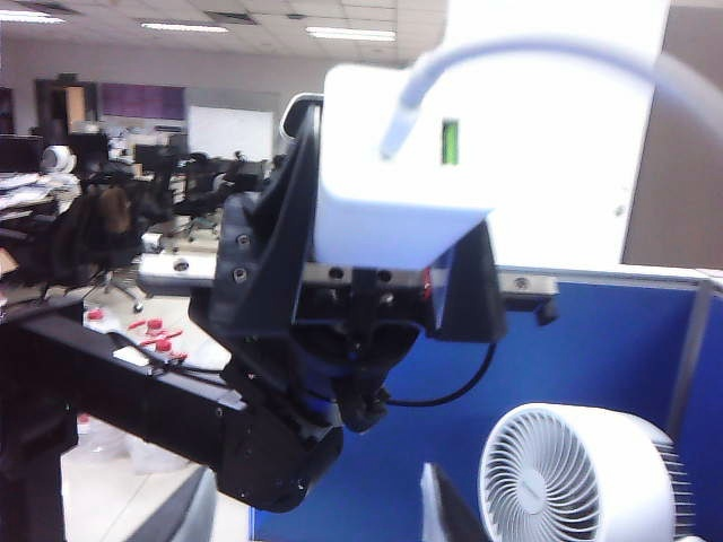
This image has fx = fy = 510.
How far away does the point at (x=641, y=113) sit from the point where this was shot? 1.58 m
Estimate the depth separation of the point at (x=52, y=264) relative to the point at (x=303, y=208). 2.63 m
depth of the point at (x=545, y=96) 1.62 m
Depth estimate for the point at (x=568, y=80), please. 1.60 m
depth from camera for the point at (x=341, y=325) 0.21 m
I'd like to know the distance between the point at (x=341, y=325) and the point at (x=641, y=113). 1.69 m
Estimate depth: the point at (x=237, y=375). 0.28 m
